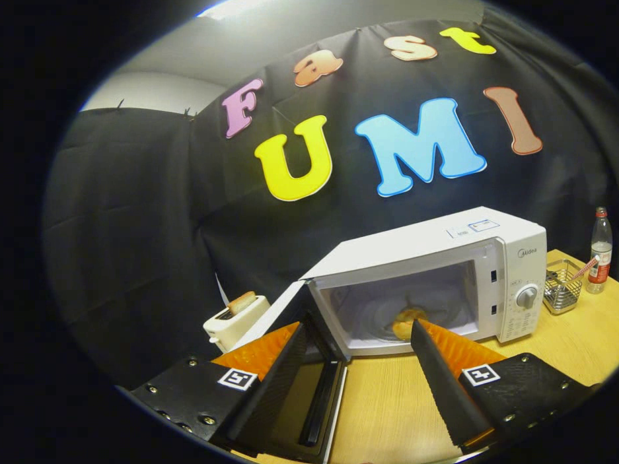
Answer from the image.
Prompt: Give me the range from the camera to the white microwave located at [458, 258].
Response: Depth: 23.3 cm.

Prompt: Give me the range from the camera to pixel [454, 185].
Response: Depth: 50.8 cm.

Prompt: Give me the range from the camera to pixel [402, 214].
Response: Depth: 60.3 cm.

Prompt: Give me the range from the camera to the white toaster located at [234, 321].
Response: Depth: 46.4 cm.

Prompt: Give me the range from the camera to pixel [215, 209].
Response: Depth: 90.3 cm.

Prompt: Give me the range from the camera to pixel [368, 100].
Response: Depth: 57.6 cm.

